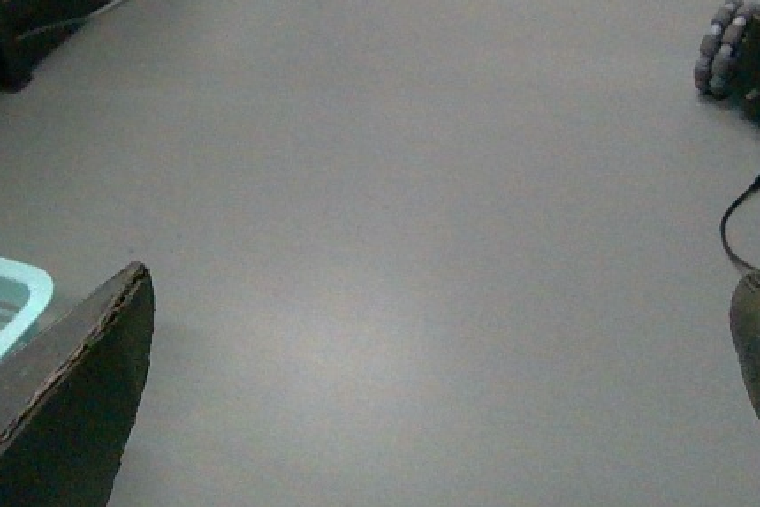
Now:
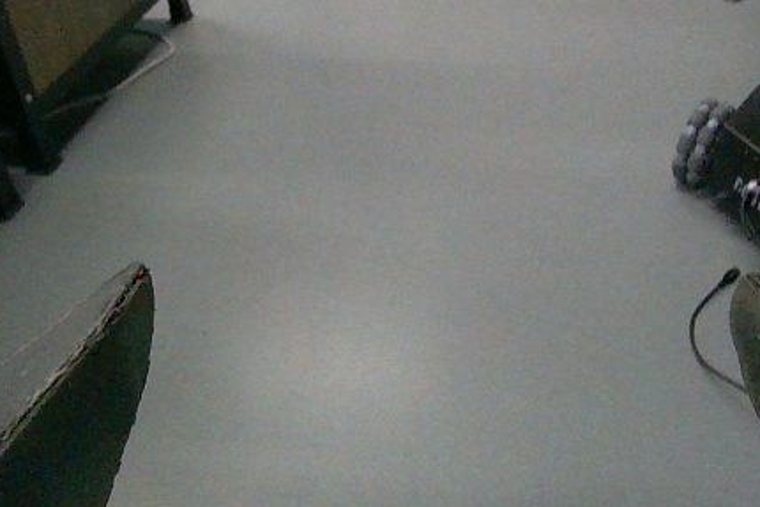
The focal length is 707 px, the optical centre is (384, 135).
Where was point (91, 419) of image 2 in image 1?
on the gripper
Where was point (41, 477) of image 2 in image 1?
on the gripper
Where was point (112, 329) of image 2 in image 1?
on the gripper
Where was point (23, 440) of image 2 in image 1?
on the gripper
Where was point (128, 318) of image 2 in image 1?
on the gripper
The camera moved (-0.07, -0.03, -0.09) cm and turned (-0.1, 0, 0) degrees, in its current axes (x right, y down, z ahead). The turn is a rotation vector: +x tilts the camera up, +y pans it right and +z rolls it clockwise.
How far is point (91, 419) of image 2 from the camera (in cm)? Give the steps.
In image 1: it moves with the camera, so can't triangulate
Estimated depth ≈ 8.1 cm
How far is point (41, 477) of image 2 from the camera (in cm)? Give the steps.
In image 1: it moves with the camera, so can't triangulate
Estimated depth ≈ 7.2 cm
